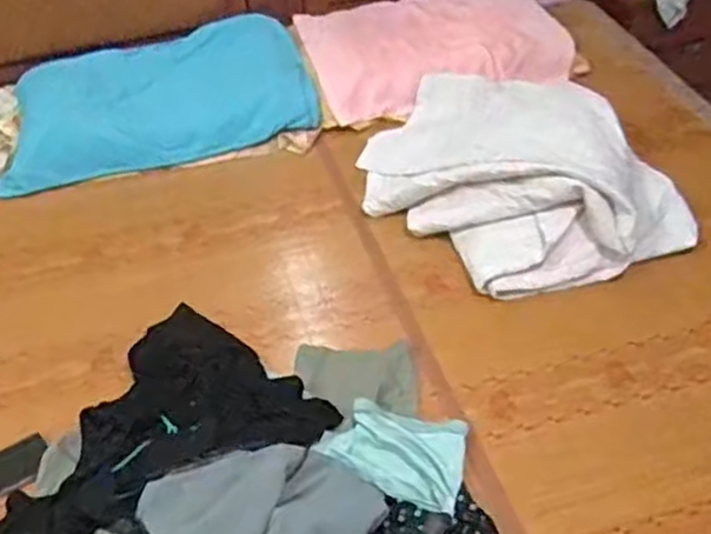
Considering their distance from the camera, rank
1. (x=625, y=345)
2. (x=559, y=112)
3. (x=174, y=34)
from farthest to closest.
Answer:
(x=174, y=34)
(x=559, y=112)
(x=625, y=345)

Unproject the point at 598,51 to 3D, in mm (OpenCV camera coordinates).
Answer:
(615, -546, 2023)

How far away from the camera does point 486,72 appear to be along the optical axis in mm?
1808

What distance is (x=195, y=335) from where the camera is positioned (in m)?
1.335

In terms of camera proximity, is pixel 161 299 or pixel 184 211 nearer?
pixel 161 299

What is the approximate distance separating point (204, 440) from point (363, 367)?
0.914 ft

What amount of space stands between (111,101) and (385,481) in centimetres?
109.8

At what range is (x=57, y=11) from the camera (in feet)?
6.115

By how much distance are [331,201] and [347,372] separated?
1.469 ft

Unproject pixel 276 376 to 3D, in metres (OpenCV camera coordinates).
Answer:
(-0.127, 0.176, 1.238)

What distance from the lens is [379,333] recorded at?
1332 millimetres

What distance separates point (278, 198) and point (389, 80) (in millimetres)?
422

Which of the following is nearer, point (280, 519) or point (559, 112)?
point (280, 519)

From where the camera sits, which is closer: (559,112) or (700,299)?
(700,299)

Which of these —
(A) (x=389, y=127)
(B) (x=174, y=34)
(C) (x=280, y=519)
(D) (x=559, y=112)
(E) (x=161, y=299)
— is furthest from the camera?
(B) (x=174, y=34)

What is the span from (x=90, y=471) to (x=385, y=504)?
1.408 ft

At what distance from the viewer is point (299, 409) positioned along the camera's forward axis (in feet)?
3.881

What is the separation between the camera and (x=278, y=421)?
46.04 inches

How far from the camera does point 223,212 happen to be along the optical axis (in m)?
1.588

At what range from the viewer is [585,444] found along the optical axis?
1157 mm

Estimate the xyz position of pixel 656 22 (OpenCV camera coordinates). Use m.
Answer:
(0.778, -0.632, 2.076)

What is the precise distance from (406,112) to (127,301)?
2.473 feet

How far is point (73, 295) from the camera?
4.679 ft
